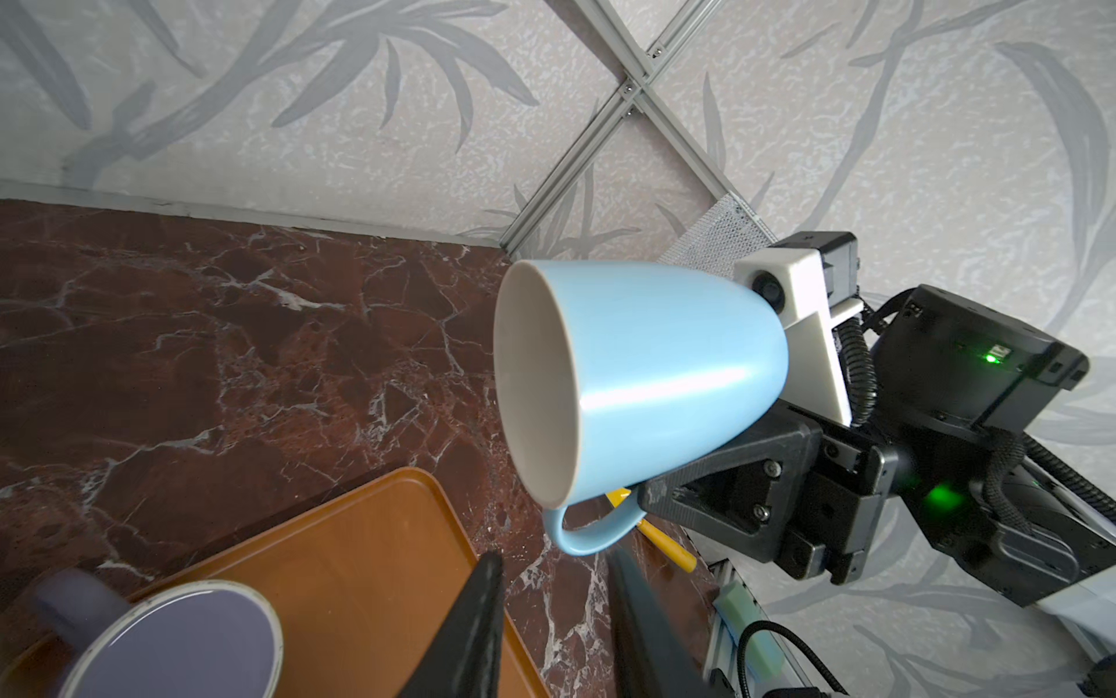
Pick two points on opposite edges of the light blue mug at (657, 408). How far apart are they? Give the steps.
Actual span ≈ 10.7 cm
Endpoints: (499, 408), (768, 408)
Apparent span = 768 − 499 = 269 px
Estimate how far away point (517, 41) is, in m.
0.503
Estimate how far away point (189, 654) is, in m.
0.176
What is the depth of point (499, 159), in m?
0.657
